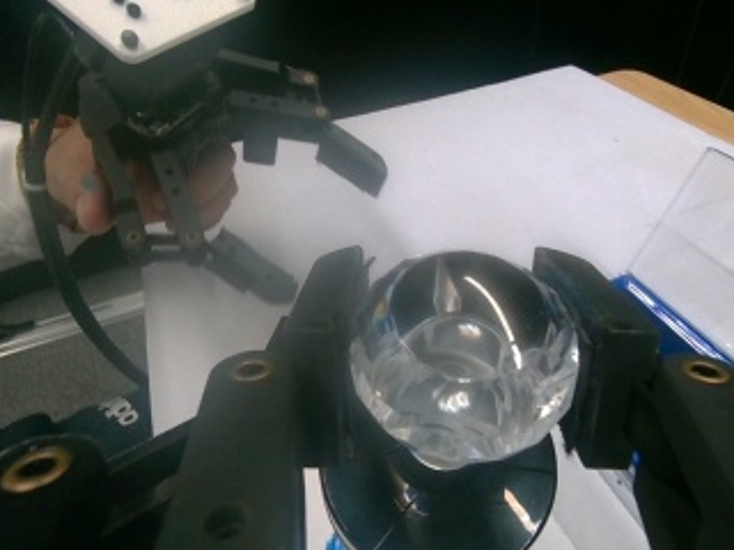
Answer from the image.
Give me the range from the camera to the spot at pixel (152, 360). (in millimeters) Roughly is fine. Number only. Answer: 297
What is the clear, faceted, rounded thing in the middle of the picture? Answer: It is a clear glass or crystal-like object with a round, faceted shape.
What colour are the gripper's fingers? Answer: Black
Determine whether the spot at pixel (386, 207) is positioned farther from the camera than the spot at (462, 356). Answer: Yes
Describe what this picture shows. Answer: A black gripper holds a clear faceted object above a white surface, while a person's hand holds another black gripper in the background.
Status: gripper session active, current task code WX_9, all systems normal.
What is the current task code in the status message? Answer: The current task code is WX_9.
